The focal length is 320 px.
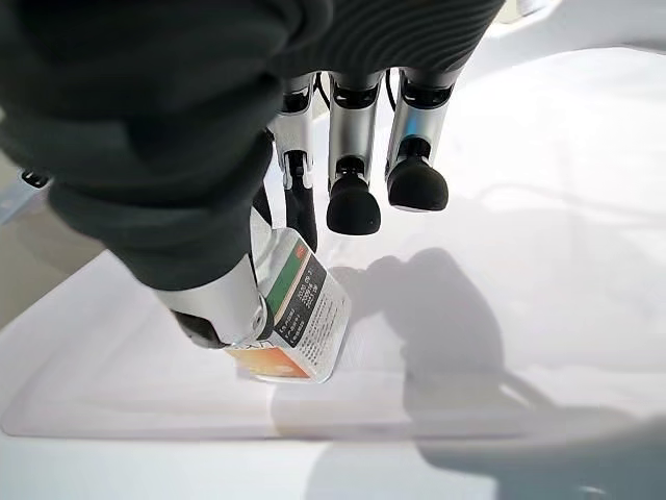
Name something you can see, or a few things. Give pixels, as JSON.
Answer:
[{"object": "medicine bottle", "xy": [296, 319]}]

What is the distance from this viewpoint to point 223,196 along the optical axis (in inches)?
2.05

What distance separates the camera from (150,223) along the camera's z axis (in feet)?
0.159
